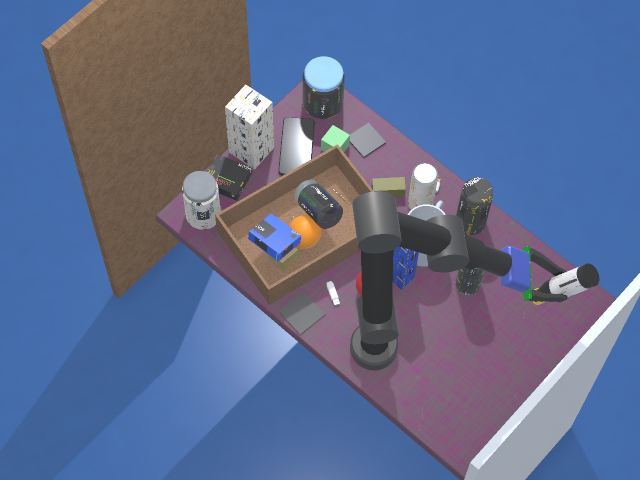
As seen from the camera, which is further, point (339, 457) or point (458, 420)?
point (339, 457)

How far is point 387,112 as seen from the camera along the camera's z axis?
3979 millimetres

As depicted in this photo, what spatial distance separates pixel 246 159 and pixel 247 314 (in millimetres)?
779

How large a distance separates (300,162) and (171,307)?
0.834 metres

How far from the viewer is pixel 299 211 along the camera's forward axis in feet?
9.790

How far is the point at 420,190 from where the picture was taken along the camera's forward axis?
2890 millimetres

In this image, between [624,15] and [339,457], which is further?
[624,15]

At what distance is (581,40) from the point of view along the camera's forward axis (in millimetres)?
4093

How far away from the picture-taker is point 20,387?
360.7 centimetres

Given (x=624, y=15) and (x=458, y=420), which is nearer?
(x=458, y=420)

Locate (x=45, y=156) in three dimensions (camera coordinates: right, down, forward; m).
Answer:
(-0.750, -0.228, 3.904)

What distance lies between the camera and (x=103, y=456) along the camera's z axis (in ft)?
11.582

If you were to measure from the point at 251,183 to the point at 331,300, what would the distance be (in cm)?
31.7

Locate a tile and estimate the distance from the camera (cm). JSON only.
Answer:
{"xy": [301, 313], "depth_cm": 288.1}

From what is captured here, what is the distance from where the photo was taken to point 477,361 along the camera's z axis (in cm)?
284.3

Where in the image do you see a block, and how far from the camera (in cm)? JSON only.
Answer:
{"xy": [390, 185], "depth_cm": 297.9}

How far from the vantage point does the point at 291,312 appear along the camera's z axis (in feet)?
9.455

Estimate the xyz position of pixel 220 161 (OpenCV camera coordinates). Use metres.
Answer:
(-0.209, -0.165, 3.007)

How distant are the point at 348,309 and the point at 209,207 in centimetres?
34.8
